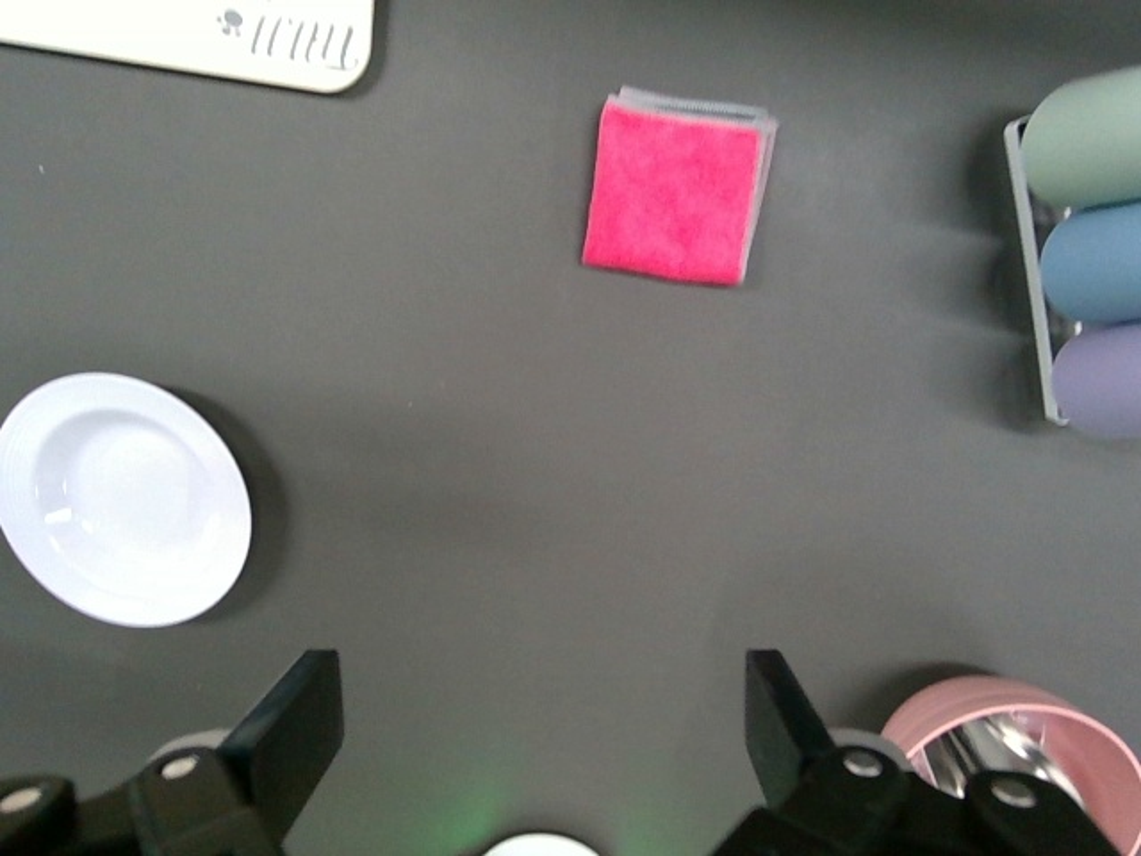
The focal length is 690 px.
Prompt: In terms of depth, which comes first from the camera: the pale plate located at (123, 502) or the pink cloth located at (678, 189)?
Response: pink cloth

Prompt: I'd like to know the width of the pink cloth located at (678, 189). [m]
Response: 0.123

